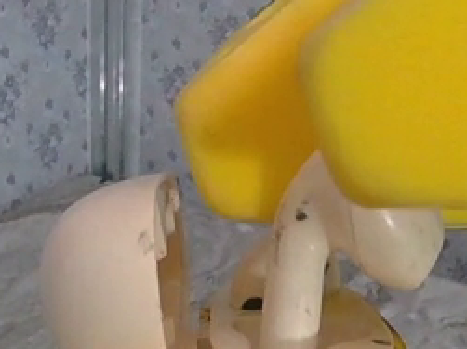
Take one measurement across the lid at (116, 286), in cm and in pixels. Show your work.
Real size ≈ 1.5 cm
Endpoints: (41, 294), (189, 280)
Size in pixels = √((189 − 41)² + (294 − 280)²) = 149 px
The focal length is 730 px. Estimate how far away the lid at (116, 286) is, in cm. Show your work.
Distance from the camera = focal length × real size / size in pixels = 730 × 1.5 / 149 = 7.3 cm
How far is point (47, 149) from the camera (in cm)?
76.7
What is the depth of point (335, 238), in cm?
7.1
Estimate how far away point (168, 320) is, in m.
0.073
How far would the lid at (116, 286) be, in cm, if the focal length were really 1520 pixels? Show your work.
Distance from the camera = focal length × real size / size in pixels = 1520 × 1.5 / 149 = 15.3 cm
